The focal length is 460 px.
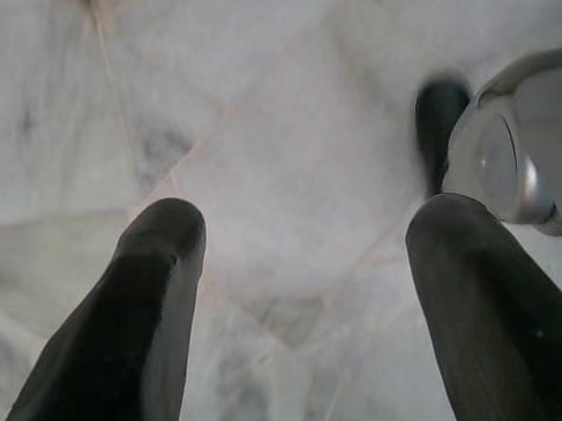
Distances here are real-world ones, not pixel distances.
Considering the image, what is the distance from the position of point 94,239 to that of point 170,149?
0.19m

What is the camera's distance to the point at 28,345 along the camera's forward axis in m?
0.80

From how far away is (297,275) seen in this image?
2.203 feet

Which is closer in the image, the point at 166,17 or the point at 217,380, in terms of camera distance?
the point at 166,17

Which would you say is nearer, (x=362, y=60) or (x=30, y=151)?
(x=362, y=60)

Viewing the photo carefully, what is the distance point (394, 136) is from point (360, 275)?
199 millimetres

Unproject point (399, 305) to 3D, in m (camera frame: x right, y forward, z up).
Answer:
(0.170, 0.656, -0.134)

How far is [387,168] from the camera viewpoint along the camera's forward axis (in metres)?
0.61

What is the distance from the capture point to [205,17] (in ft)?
1.98

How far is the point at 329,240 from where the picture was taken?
0.65 metres

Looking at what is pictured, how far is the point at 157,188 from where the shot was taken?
66.6 cm

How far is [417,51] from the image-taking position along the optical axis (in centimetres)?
57.0

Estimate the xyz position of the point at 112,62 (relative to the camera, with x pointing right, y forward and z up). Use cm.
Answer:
(-23.4, 63.7, 20.7)

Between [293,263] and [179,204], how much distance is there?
567 millimetres

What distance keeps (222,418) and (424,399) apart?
12.59 inches

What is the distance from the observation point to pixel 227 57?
0.61 metres

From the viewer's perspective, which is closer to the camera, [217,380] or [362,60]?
[362,60]

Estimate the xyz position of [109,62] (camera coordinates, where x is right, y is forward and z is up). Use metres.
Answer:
(-0.239, 0.638, 0.207)

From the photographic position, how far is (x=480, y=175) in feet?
1.02

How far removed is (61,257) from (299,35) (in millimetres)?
497

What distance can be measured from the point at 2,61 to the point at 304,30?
1.471 ft
